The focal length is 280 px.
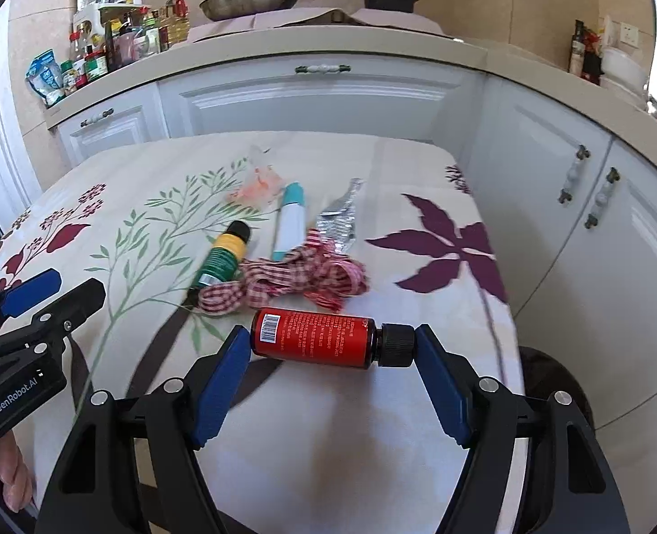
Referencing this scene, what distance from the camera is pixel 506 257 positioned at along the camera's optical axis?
584 mm

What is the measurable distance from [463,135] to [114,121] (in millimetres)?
919

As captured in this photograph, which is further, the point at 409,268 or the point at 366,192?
the point at 366,192

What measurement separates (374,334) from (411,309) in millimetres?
57

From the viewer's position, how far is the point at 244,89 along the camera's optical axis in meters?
0.508

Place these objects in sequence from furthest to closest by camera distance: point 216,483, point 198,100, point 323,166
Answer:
point 198,100 → point 323,166 → point 216,483

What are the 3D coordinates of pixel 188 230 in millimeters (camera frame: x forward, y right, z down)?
(218, -122, -31)

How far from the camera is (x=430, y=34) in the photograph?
44.6 cm

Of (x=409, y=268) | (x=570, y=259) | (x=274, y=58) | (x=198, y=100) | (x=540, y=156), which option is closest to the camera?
(x=409, y=268)

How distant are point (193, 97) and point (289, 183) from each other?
47.1 centimetres

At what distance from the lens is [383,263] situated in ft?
0.621

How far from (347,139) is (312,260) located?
10.42 inches

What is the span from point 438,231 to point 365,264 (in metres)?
0.073

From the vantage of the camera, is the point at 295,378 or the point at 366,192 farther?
the point at 366,192

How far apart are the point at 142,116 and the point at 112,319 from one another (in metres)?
0.604

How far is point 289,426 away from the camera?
4.57 inches

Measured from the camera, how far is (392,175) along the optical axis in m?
0.281

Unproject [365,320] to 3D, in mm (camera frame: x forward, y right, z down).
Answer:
(117, 16, 23)

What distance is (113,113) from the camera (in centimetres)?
46.0

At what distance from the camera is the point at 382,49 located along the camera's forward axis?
453 millimetres

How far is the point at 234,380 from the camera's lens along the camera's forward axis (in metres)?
0.099

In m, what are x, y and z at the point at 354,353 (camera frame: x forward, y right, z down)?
(0.109, 0.011, 0.035)

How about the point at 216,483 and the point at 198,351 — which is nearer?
the point at 216,483
